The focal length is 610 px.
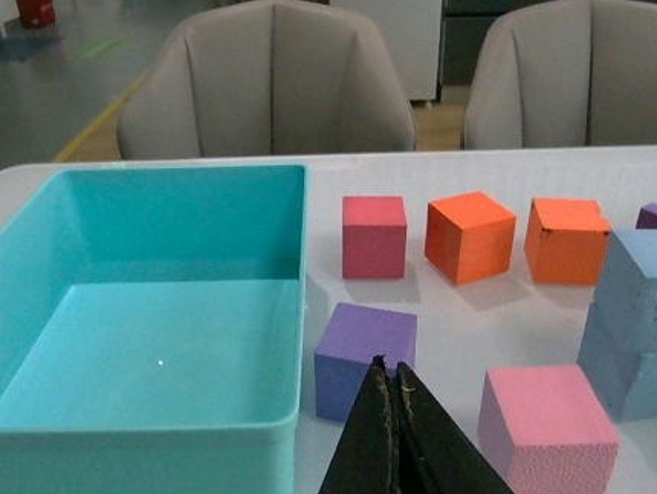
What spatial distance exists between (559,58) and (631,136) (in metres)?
0.180

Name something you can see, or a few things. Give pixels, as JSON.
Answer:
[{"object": "teal plastic bin", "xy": [60, 461]}]

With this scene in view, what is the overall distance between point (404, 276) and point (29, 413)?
34.2 cm

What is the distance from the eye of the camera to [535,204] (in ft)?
1.907

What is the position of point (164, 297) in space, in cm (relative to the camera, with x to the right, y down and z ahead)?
(-15.4, 4.7, 56.9)

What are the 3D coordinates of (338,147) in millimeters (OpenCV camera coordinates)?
(16, -166, 1021)

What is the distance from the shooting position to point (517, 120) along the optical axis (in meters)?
1.011

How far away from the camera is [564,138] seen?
1047mm

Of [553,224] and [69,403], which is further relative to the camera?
[553,224]

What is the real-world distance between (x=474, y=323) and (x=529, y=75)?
61.9cm

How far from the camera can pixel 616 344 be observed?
1.374 feet

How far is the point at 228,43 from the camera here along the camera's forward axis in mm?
1030

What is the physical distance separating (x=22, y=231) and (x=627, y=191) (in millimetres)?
671

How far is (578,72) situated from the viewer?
1.020 m

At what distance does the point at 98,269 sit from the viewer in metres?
0.605

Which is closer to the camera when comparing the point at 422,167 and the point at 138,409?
the point at 138,409

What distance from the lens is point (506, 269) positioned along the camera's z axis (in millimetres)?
595

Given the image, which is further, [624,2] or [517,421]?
[624,2]
